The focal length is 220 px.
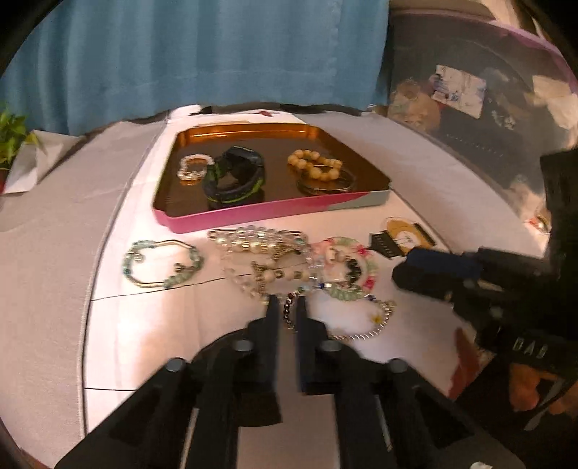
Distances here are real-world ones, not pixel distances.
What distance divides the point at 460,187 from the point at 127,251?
18.91 inches

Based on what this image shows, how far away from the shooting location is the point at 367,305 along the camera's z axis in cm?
13.6

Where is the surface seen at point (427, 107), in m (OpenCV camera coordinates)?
(0.394, -0.387, 0.443)

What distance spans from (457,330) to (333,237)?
0.128 meters

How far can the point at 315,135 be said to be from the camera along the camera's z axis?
369 mm

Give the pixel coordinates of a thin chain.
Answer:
(289, 318)

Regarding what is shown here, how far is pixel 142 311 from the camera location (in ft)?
0.381

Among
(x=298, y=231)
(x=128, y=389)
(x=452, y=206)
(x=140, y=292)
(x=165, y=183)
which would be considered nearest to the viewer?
(x=128, y=389)

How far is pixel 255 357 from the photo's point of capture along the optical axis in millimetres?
75

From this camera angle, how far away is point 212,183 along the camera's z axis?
0.614 ft

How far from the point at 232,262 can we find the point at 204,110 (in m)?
0.539

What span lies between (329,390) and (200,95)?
0.630m

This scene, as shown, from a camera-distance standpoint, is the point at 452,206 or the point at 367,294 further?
the point at 452,206

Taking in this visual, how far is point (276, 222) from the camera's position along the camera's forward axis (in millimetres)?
185

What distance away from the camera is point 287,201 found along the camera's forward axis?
180 millimetres

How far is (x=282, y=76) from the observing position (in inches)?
16.83

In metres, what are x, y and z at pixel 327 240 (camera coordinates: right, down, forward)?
(0.031, -0.003, 0.173)

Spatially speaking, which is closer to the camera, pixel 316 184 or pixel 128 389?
pixel 128 389
